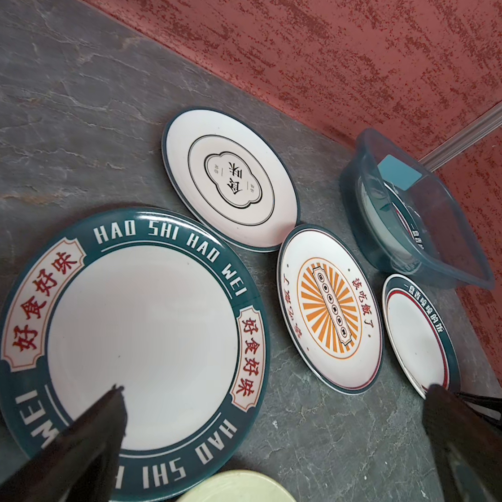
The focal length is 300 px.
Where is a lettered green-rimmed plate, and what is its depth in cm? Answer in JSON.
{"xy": [146, 327], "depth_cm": 21.8}
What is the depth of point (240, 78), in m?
0.50
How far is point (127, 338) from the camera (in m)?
0.21
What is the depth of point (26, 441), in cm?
14.6
